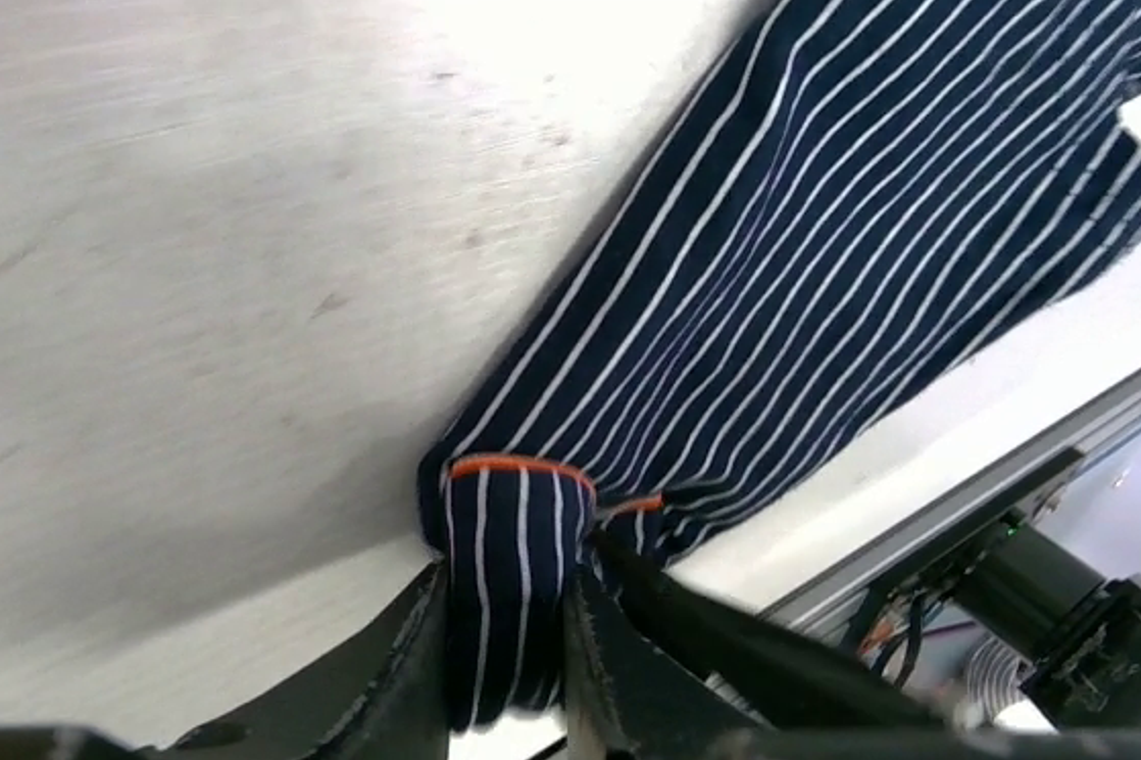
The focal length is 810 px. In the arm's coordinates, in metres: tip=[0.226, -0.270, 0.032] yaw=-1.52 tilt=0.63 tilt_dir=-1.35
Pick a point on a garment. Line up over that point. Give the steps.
Garment: at (903, 166)
Going straight down, the gripper lands at: (511, 575)
Gap right in the image ≈ 0.106 m
Gap up in the image ≈ 0.048 m
Image right, in the arm's axes = (cos(yaw), sin(yaw)) = (cos(-1.52), sin(-1.52)) = (0.051, -0.999)
Image up, in the arm's axes = (-sin(yaw), cos(yaw)) = (0.999, 0.051)
Move = gap right * image right + gap up * image up = 0.106 * (0.051, -0.999) + 0.048 * (0.999, 0.051) = (0.053, -0.103) m
Target = tip + move = (0.226, -0.270) + (0.053, -0.103) = (0.279, -0.373) m
Length of the move = sqrt(0.053^2 + (-0.103)^2) = 0.116 m
Lined up already (within 0.02 m)? 0.116 >= 0.02, so no
